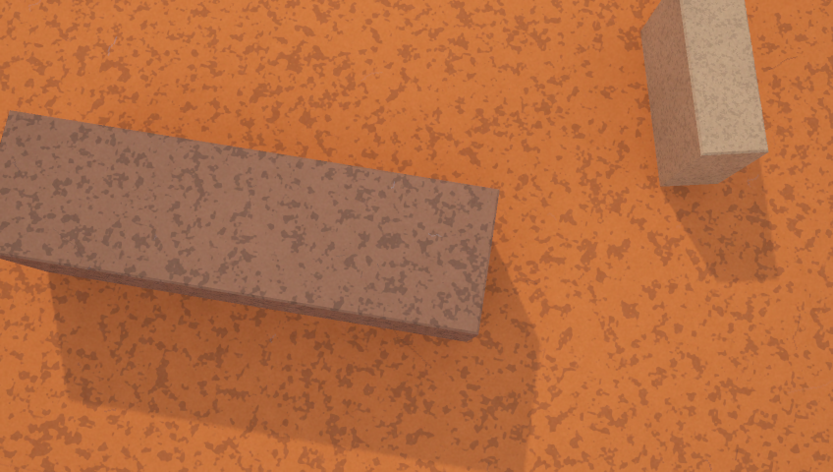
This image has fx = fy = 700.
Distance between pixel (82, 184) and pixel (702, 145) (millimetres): 230
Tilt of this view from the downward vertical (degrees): 11
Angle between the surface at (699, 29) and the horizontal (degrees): 0
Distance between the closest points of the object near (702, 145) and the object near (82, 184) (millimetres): 80
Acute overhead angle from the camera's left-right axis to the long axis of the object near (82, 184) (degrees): 9
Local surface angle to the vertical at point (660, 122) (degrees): 0
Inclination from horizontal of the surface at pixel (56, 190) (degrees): 0
